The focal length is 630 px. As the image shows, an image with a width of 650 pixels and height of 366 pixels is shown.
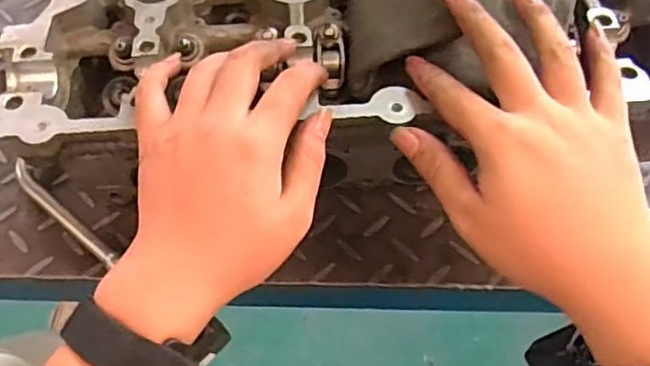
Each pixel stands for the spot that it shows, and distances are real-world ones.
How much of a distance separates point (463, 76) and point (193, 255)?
6.87 inches

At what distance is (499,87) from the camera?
0.32m

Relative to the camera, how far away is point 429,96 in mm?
339

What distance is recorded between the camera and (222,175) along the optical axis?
30.4 centimetres

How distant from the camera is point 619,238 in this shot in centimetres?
28.3

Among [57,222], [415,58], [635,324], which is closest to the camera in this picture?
[635,324]

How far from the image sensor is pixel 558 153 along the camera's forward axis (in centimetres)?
29.7

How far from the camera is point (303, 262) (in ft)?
1.45

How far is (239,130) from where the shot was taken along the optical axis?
0.31 m

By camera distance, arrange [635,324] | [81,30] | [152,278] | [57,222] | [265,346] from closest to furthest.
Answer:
[635,324]
[152,278]
[81,30]
[57,222]
[265,346]

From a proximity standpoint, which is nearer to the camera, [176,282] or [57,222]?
[176,282]

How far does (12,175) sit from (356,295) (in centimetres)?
27.1

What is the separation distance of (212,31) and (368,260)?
18.6 centimetres

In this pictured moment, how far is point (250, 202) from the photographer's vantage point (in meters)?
0.30

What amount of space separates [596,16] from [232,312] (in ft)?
2.64

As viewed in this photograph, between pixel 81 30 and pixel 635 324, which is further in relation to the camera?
pixel 81 30

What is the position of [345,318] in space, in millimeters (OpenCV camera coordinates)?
(34, 234, 1113)

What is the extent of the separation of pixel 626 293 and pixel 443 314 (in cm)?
80.4

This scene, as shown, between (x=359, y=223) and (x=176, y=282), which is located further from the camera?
(x=359, y=223)

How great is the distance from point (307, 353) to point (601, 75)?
84.1 cm

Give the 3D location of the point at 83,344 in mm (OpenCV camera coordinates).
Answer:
(-111, 74, 291)

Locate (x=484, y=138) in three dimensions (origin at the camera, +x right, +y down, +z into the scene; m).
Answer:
(0.076, -0.022, 0.308)

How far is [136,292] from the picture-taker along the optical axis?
30.1 cm
